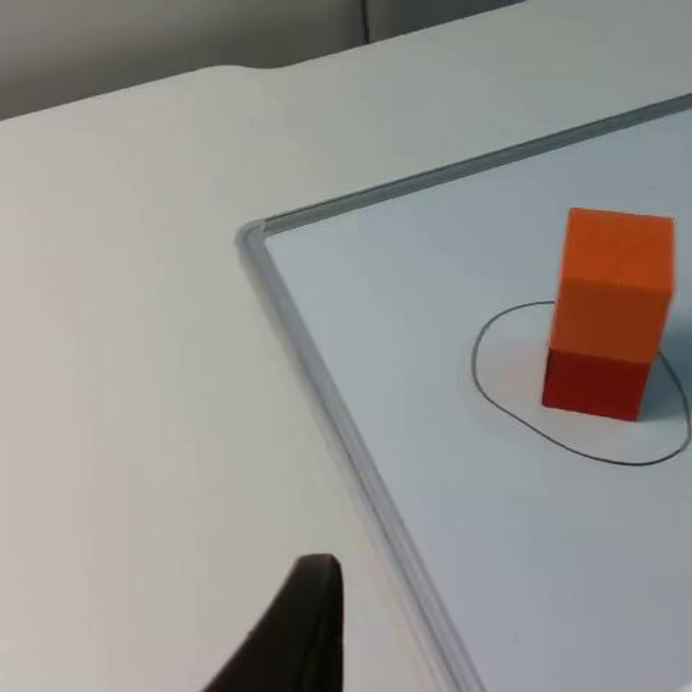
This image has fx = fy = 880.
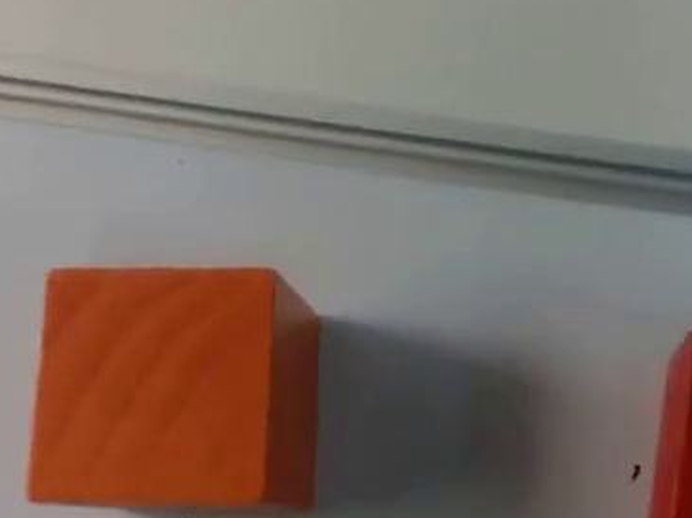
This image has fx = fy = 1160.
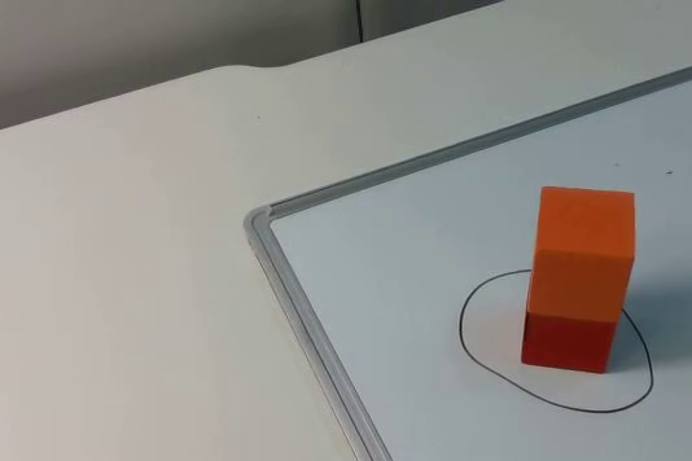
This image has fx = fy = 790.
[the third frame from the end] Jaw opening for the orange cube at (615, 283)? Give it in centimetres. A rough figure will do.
Around 5 centimeters.

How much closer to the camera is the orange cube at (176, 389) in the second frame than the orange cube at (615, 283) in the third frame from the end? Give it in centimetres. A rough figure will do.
15 centimeters.

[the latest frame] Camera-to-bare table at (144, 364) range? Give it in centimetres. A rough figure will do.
Around 50 centimeters.

